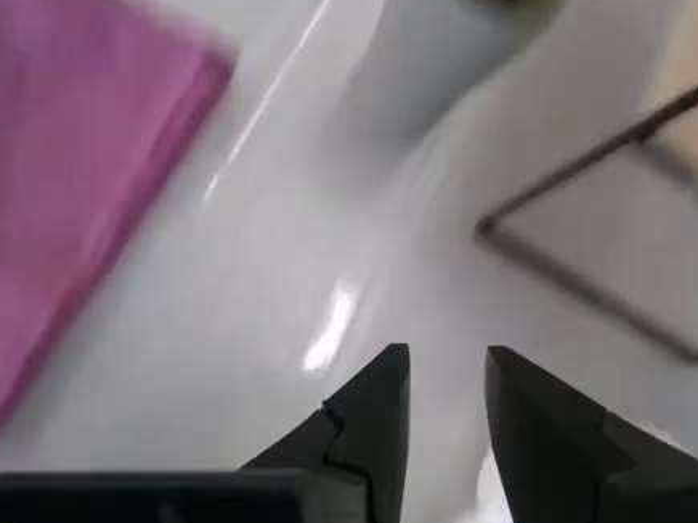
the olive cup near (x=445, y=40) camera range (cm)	24.1
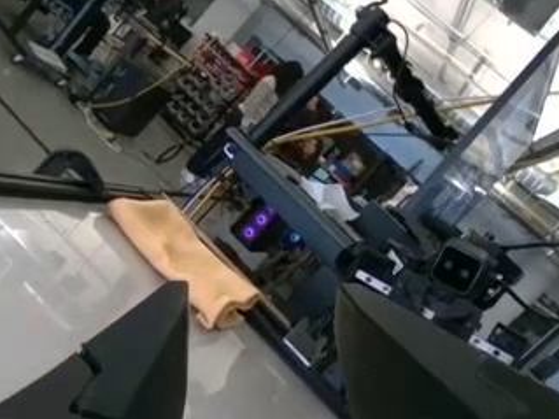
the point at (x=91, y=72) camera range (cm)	392.4
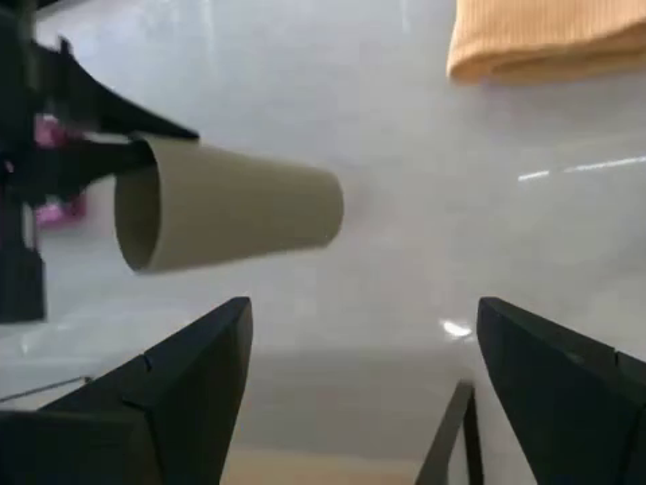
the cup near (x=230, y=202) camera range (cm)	23.3
